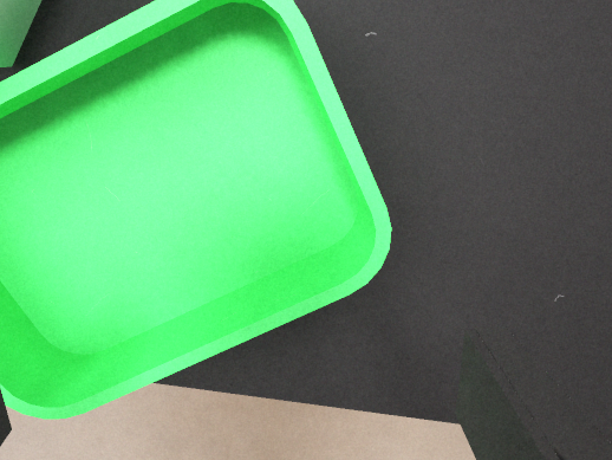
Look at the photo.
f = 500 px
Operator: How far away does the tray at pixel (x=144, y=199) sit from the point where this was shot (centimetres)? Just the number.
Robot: 16.6
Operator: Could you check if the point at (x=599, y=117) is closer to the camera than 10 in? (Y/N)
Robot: Y
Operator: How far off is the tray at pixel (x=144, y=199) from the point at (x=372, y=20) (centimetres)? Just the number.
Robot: 9.4
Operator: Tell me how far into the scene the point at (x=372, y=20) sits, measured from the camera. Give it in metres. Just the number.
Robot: 0.155
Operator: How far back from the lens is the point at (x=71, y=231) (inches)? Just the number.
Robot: 6.6
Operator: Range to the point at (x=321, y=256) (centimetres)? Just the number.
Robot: 17.4
